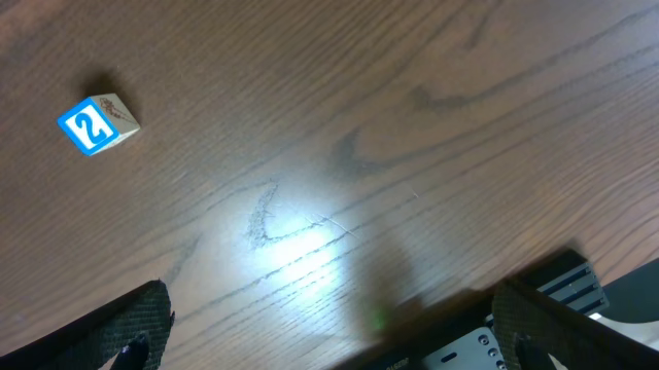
Edge to edge, the block spans 0.04 metres.
